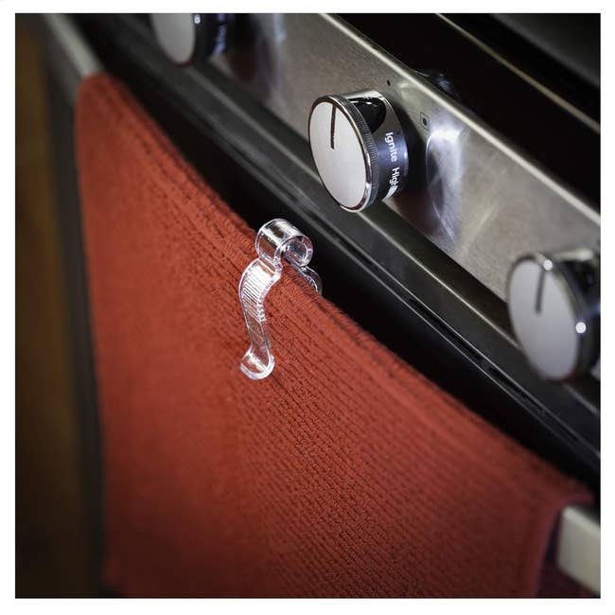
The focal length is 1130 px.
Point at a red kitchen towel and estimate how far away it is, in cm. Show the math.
Location: (281, 434)
Edges: (77, 143), (531, 593)
Size in pixels = √((531 - 77)² + (593 - 143)²) = 639 px
Actual size ≈ 32.4 cm
Depth = focal length × actual size / size in pixels = 1130 × 32.4 / 639 = 57.3 cm
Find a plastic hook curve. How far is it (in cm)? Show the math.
Location: (262, 281)
Edges: (247, 376), (287, 222)
Size in pixels = √((287 - 247)² + (376 - 222)²) = 159 px
Actual size ≈ 7.2 cm
Depth = focal length × actual size / size in pixels = 1130 × 7.2 / 159 = 51.2 cm
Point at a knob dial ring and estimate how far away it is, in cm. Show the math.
Location: (560, 312)
Edges: (544, 254), (568, 379)
Size in pixels = √((568 - 544)² + (379 - 254)²) = 127 px
Actual size ≈ 4.8 cm
Depth = focal length × actual size / size in pixels = 1130 × 4.8 / 127 = 42.7 cm
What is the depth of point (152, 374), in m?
0.710
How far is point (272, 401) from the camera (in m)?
0.548
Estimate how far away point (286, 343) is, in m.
0.512
